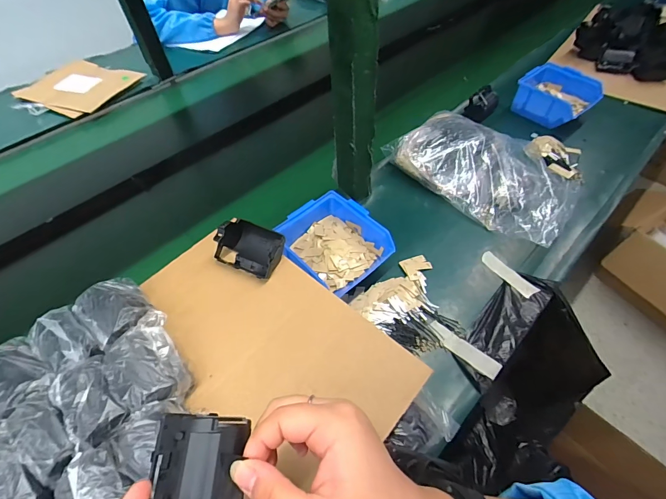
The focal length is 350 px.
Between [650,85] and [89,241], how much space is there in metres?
1.20

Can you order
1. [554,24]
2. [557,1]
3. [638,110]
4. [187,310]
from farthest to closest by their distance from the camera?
[557,1] → [554,24] → [638,110] → [187,310]

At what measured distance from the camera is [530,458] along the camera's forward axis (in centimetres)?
44.7

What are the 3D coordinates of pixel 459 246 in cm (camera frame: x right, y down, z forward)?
(20.2, -0.5, 55.8)

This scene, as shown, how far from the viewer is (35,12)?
193.9 centimetres

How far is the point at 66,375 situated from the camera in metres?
0.30

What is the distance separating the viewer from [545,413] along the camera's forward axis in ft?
2.06

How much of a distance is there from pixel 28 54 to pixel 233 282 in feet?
8.69

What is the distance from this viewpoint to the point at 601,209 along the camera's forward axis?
56.4 centimetres

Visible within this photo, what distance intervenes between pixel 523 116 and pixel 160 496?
853 millimetres

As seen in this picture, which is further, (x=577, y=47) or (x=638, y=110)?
(x=577, y=47)

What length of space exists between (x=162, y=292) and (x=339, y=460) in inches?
11.37

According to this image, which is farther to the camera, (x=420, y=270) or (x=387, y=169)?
(x=387, y=169)

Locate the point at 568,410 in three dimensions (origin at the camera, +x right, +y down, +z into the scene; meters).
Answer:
(0.393, 0.268, 0.581)

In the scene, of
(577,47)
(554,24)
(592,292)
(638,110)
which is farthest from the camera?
(592,292)

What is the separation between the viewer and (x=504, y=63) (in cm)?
89.8

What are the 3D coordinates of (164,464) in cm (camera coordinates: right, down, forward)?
(-9.4, 12.0, 19.6)

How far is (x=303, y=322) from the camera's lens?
36.5cm

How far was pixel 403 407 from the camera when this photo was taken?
31.0 cm

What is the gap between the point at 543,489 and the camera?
0.823 feet

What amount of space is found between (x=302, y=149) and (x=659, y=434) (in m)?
1.32

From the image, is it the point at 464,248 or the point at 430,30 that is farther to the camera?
the point at 430,30

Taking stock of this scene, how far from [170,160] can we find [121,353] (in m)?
0.53
